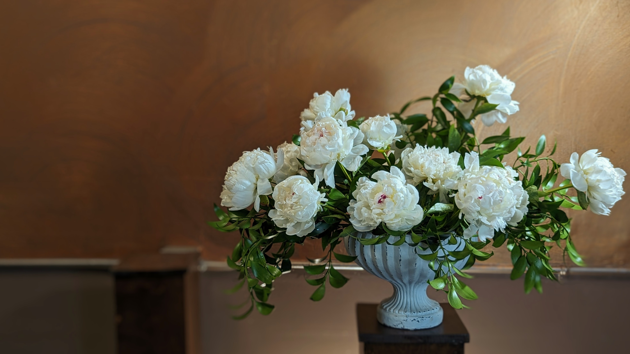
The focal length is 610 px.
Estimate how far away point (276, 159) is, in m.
1.148
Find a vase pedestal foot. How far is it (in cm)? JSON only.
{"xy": [410, 318], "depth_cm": 119.6}
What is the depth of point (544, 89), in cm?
153.4
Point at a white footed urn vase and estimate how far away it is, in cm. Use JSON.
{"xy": [402, 281], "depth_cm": 118.2}
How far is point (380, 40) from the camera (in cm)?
160.1
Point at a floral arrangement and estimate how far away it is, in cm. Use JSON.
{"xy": [408, 191], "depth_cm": 102.5}
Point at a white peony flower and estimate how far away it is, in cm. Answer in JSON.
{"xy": [489, 198], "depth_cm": 99.0}
